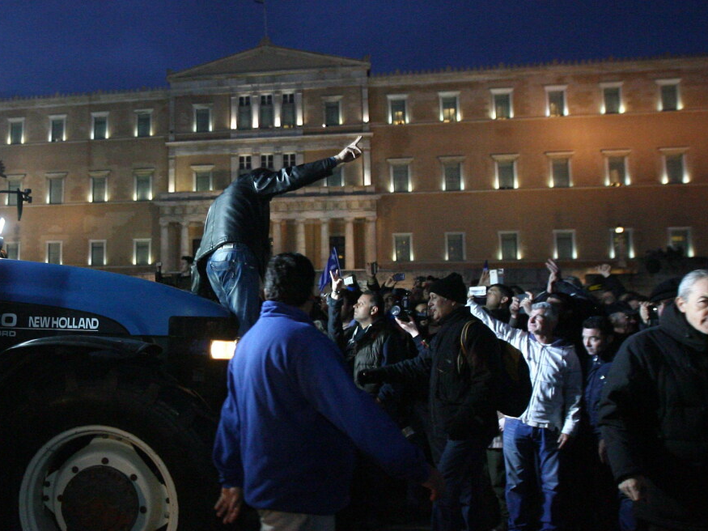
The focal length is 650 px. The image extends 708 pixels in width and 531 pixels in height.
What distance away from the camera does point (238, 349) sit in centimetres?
272

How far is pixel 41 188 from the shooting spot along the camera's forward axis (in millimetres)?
43565

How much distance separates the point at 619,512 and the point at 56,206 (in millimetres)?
44749

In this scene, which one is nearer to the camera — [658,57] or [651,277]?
[651,277]

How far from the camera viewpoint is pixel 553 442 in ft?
16.8

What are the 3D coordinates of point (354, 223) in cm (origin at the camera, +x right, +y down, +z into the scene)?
(-1, -274, 4187)

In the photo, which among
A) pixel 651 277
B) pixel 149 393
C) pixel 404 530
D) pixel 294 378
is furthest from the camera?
pixel 651 277

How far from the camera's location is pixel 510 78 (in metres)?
42.1

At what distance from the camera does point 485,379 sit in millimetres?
4392

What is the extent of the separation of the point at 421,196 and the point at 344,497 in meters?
39.5

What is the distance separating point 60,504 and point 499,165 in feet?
134

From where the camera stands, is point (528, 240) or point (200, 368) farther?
point (528, 240)

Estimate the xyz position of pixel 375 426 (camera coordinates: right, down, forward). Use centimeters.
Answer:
(8, 60, 240)

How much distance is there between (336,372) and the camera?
2445 mm

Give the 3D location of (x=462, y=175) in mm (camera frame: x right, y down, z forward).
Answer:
(6916, -5775, 41885)

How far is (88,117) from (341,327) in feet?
139

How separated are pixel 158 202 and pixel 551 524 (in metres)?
39.8

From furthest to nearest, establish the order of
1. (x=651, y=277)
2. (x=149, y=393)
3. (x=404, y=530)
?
(x=651, y=277)
(x=404, y=530)
(x=149, y=393)

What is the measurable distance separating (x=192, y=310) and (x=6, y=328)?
3.33 feet

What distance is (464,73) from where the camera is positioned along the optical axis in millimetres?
42206

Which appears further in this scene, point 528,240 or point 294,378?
point 528,240

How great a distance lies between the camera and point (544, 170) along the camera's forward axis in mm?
41493

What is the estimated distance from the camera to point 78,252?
140 ft
